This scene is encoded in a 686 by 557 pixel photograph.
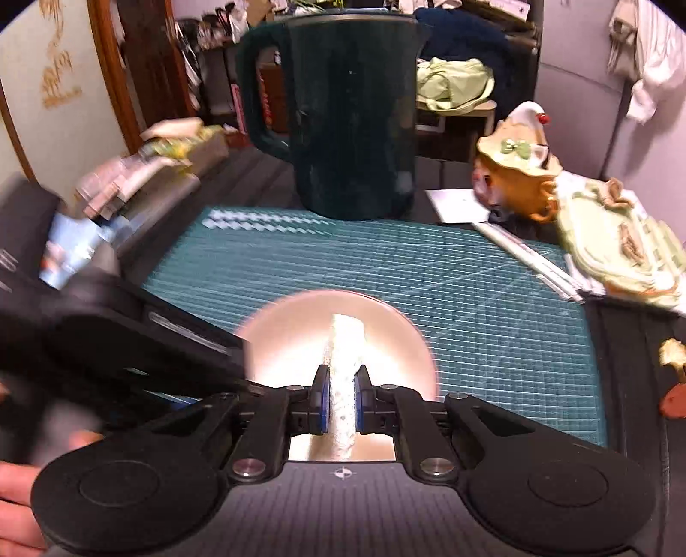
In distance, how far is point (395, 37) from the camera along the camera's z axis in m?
0.214

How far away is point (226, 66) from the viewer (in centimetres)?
170.6

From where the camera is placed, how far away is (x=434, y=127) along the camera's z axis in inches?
51.53

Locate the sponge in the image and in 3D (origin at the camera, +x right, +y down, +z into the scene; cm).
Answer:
[345,368], at (0.0, 2.6, 12.0)

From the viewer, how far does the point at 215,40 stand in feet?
4.711

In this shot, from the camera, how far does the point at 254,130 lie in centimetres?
32.3

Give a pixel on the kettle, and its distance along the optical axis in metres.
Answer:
(352,120), 0.271 metres

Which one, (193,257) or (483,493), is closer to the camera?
(483,493)

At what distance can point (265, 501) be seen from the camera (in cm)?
4.6

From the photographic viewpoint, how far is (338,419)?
0.108 meters

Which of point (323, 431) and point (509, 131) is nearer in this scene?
point (323, 431)

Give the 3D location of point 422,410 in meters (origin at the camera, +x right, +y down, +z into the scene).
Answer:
(0.021, 0.030, 0.081)

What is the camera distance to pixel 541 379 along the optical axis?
0.204m

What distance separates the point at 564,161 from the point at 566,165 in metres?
0.027

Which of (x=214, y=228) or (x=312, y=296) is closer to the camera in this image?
(x=312, y=296)

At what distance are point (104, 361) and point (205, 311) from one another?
18.4cm

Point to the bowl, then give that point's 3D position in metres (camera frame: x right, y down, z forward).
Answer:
(296,330), at (-0.029, 0.019, 0.192)

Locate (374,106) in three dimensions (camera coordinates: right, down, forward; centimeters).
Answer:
(2.8, -18.3, 26.3)

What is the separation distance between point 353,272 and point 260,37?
26.6cm

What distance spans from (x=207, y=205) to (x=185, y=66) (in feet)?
6.120
